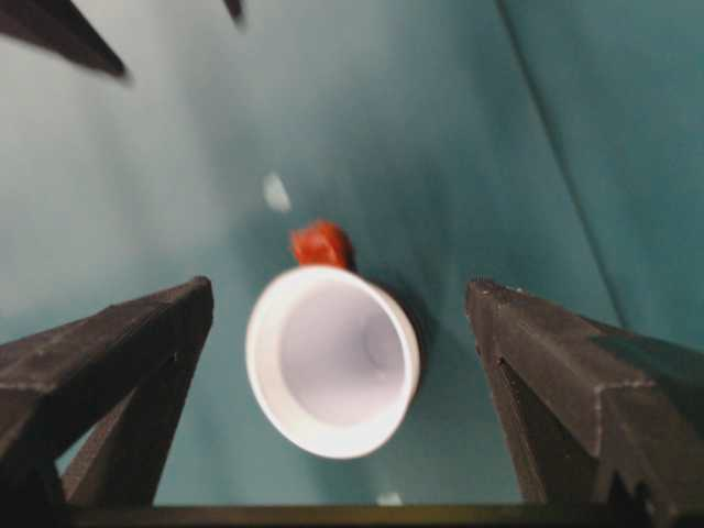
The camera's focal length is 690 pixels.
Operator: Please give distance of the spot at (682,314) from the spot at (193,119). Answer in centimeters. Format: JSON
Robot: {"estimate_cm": 29.6}
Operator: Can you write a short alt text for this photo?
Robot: A robot gripper's dark fingers hover on either side of a round container on a teal surface.
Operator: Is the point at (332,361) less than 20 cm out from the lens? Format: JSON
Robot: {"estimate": false}
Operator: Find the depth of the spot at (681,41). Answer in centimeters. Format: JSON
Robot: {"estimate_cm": 36.2}
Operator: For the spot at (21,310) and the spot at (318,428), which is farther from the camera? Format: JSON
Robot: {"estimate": "spot at (21,310)"}
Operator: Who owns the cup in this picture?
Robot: The photo doesn't show who owns the cup, so I can't tell.
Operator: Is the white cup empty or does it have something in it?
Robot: The white cup looks empty.
